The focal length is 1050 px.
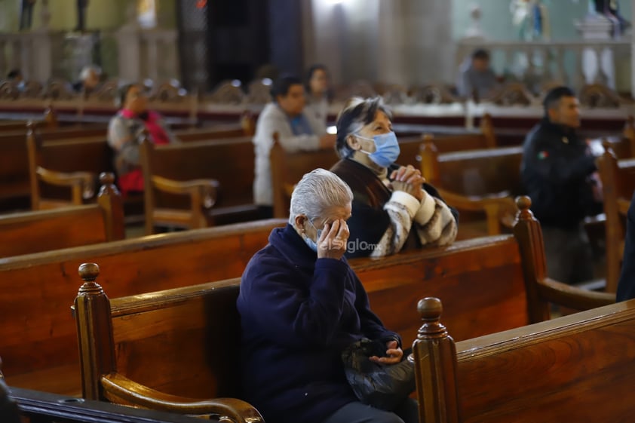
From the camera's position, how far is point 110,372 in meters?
2.59

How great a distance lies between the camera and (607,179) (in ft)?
17.3

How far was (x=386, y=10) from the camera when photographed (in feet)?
40.7

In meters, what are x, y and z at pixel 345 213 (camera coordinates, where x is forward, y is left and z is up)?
(2.57, -0.07, 0.00)

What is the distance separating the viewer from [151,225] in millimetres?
6594

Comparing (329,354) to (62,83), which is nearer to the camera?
(329,354)

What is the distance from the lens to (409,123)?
9797mm

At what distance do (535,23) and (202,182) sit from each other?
924 cm

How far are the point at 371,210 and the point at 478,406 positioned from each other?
125 centimetres

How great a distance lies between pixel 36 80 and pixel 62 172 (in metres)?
6.53

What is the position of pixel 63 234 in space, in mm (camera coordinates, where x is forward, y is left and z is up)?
(4215, 1020, -94)

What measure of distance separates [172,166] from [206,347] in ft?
12.8

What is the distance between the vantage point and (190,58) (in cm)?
1524

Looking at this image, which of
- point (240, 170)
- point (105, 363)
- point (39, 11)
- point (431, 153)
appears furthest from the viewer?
point (39, 11)

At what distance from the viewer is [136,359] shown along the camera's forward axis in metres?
2.69

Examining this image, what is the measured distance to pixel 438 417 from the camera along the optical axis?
6.85ft

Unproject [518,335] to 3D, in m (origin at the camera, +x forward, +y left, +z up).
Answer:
(2.28, -0.44, -0.27)

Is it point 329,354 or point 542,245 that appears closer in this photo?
point 329,354

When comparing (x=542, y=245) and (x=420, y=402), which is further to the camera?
(x=542, y=245)

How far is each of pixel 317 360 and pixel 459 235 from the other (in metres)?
2.95

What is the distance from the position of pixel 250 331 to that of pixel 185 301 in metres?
0.22

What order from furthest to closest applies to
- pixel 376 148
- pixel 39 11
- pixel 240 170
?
pixel 39 11
pixel 240 170
pixel 376 148

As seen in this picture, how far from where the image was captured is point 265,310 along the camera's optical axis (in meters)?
2.54
